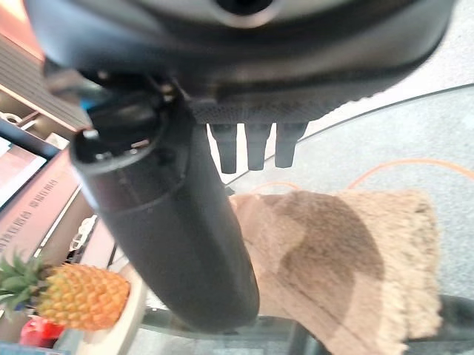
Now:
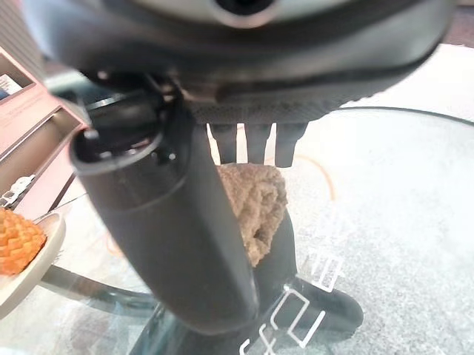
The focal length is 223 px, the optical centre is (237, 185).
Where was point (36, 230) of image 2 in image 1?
[120, 280]
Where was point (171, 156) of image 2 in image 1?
moved
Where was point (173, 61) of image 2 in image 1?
on the gripper
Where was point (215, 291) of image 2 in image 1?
on the gripper
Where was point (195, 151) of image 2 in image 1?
on the gripper
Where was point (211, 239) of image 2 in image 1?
on the gripper
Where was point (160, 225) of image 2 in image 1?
on the gripper
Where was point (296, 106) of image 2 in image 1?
on the gripper
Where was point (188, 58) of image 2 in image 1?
on the gripper
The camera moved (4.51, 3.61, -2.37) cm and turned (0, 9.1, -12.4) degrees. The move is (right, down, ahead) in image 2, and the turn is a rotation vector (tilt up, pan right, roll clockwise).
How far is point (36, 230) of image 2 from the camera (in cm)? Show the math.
Match in image 1: (120, 280)
Lens distortion: small
Without the rotation = (120, 280) rotated by (0, -9.1, 12.4) degrees = (50, 256)
Disparity in y = 256 - 230 = 26 px
Pixels from centre = 256 - 185 = 71 px
Depth = (focal length * move down - pixels from centre * move ahead) / disparity = (223 * 3.61 - 71 * (-2.37)) / 26 = (805.03 - (-168.27)) / 26 = 973.3 / 26 = 37.4 cm
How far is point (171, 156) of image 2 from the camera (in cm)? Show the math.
Match in image 1: it moved, so can't triangulate
Depth ~ 5.9 cm
